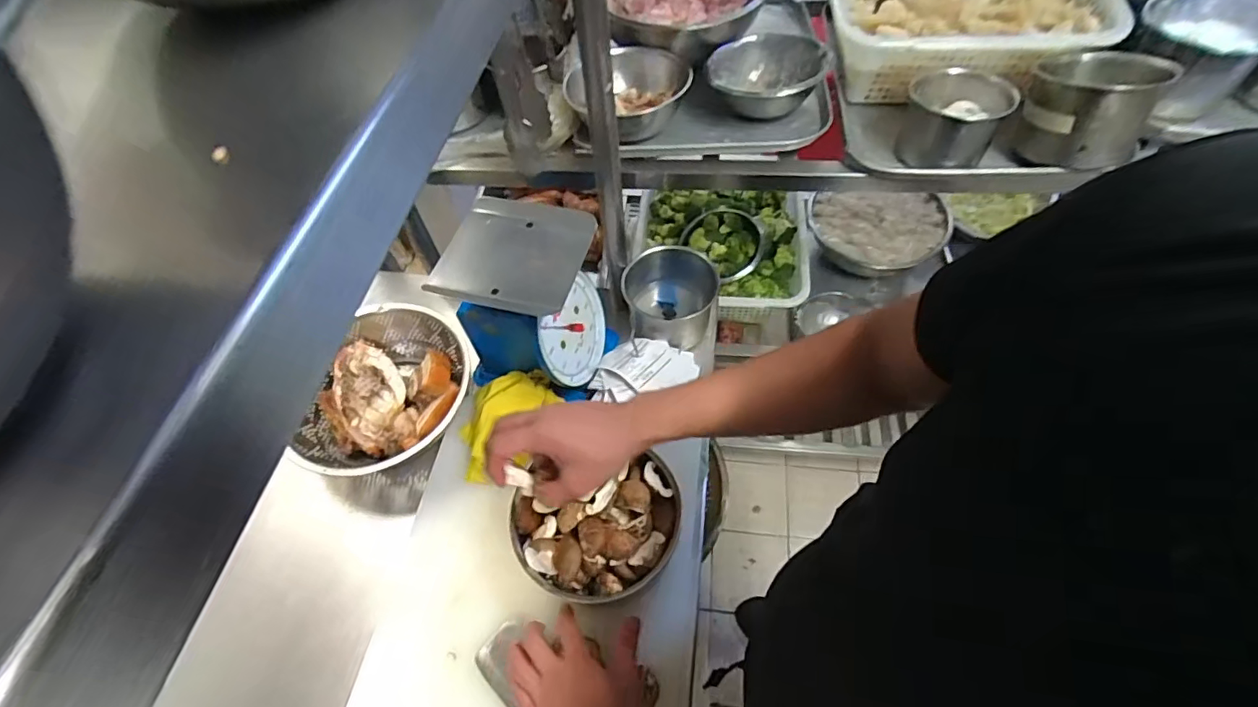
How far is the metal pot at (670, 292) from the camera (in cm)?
80.5
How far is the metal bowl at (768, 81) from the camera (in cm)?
76.3
